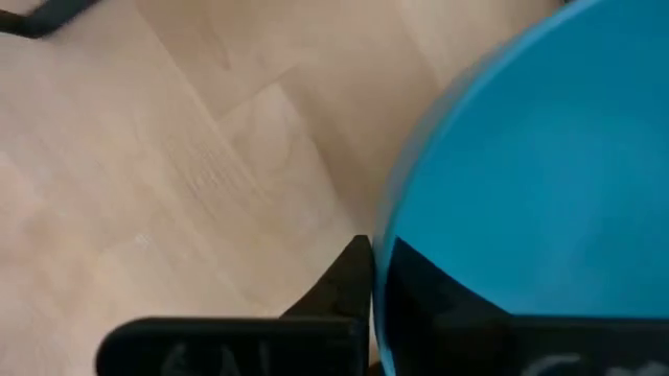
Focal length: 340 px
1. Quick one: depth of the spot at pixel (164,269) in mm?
Around 178 mm.
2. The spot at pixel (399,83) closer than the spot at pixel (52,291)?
Yes.
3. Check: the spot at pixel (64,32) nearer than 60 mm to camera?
No.
